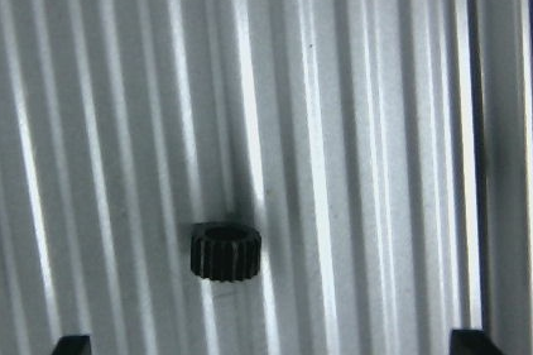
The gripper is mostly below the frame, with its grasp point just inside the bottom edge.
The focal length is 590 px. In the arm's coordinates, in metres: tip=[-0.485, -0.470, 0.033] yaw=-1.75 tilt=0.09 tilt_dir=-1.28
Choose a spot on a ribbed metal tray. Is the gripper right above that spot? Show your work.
Ribbed metal tray: pixel (101, 57)
Spot straight below the gripper: (251, 301)
Error right in the image ≈ -0.045 m
Error up in the image ≈ 0.080 m
Image right, in the arm's axes = (cos(yaw), sin(yaw)) = (cos(-1.75), sin(-1.75)) = (-0.178, -0.984)
Image up, in the arm's axes = (-sin(yaw), cos(yaw)) = (0.984, -0.178)
Move = error right × image right + error up × image up = -0.045 × (-0.178, -0.984) + 0.080 × (0.984, -0.178) = (0.087, 0.030) m
Target = tip + move = (-0.485, -0.470) + (0.087, 0.030) = (-0.398, -0.440) m
Length of the move = √(0.087² + 0.030²) = 0.092 m
Lined up (within 0.02 m)? 0.092 ≥ 0.02, so no
